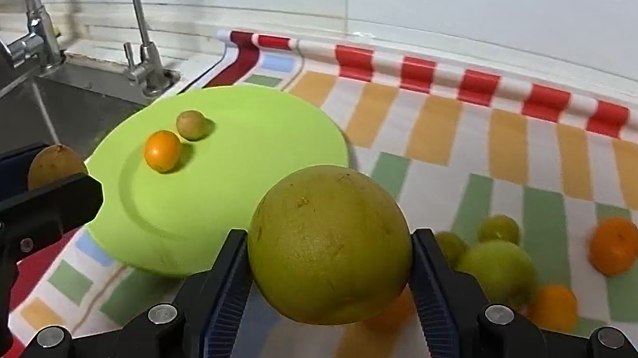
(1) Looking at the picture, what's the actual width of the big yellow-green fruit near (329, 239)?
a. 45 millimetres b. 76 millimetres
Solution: a. 45 millimetres
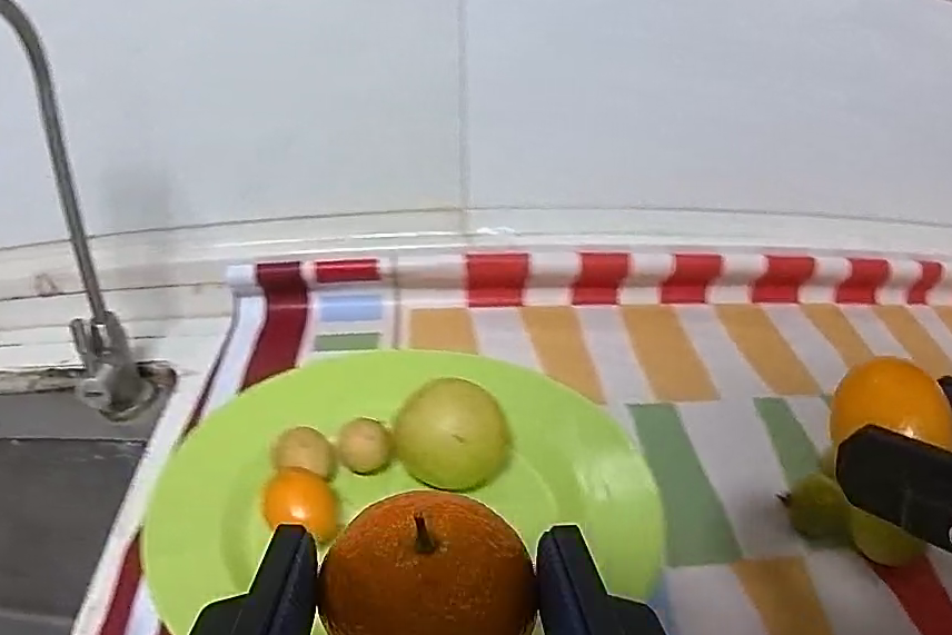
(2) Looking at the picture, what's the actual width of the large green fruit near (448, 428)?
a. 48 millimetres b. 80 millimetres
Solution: a. 48 millimetres
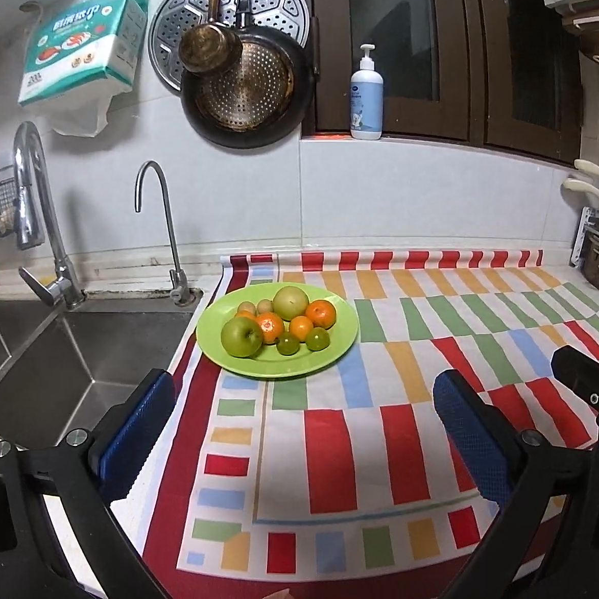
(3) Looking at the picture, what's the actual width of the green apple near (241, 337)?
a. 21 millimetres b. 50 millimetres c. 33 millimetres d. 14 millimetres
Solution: b. 50 millimetres
